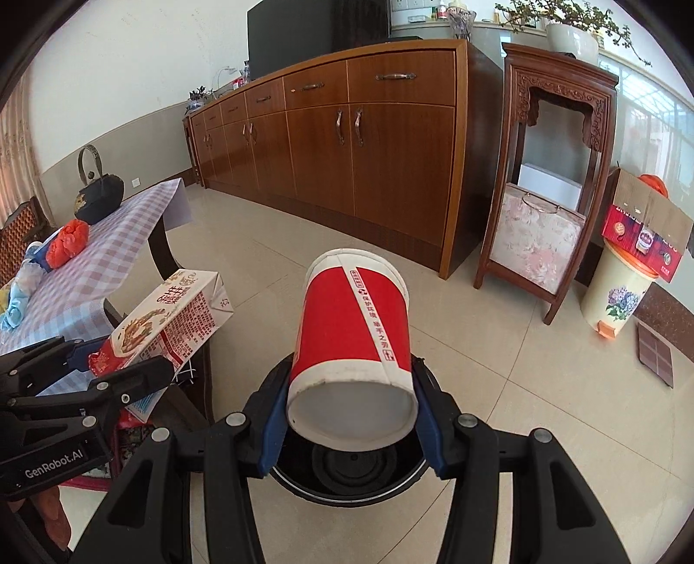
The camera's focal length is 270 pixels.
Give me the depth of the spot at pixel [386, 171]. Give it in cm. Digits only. 80.0
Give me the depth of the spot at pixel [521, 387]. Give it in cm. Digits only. 54.1
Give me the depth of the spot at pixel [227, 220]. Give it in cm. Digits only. 139.5
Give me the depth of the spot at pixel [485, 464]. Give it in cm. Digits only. 5.3
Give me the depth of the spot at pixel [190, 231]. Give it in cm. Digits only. 137.0
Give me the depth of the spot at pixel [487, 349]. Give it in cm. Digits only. 64.2
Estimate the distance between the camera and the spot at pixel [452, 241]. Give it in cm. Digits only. 77.1
